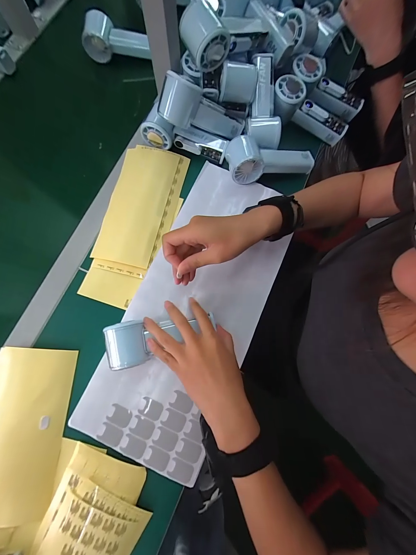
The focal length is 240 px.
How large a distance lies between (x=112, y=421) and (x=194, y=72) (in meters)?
0.592

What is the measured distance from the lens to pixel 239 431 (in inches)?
10.36

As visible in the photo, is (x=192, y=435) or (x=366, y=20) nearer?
(x=192, y=435)

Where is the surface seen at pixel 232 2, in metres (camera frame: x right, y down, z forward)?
(0.042, -0.477, 0.413)

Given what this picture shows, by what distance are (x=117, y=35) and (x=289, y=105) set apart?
0.363m

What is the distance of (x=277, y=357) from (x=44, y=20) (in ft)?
2.894

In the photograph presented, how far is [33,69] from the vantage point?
564 mm

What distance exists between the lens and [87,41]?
1.515ft

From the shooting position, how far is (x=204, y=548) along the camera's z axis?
1.174ft

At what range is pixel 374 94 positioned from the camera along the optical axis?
0.472 metres

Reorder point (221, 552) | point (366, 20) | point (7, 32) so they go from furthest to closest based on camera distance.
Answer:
1. point (7, 32)
2. point (366, 20)
3. point (221, 552)

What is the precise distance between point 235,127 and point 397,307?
0.387 meters

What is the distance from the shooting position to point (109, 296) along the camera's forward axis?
1.279 ft

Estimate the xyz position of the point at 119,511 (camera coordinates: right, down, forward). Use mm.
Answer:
(-118, 311, 318)

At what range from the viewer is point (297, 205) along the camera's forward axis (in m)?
0.321

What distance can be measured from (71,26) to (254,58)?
534 mm

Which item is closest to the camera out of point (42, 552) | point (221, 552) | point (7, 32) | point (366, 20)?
point (42, 552)

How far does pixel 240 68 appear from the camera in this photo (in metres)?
0.392

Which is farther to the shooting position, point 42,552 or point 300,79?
point 300,79

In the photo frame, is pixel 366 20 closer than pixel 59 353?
No

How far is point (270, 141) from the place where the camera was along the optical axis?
426mm

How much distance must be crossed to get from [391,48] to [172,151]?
434mm

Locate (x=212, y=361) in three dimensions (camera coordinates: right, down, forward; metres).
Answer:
(0.006, 0.104, 0.294)
